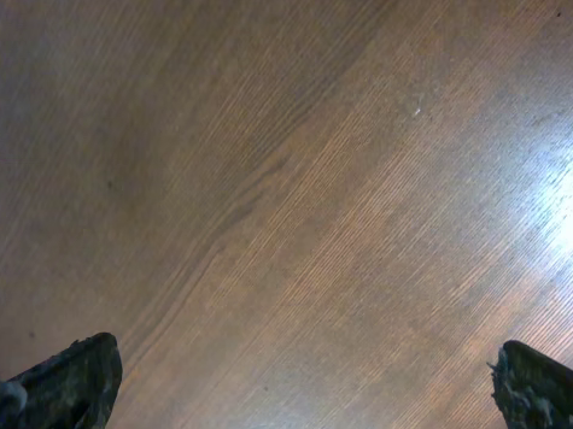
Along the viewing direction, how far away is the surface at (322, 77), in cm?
31.8 cm.
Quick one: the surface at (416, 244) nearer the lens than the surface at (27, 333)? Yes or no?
Yes.
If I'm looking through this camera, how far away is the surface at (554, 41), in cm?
28.1 cm.
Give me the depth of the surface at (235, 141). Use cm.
34.1 cm.
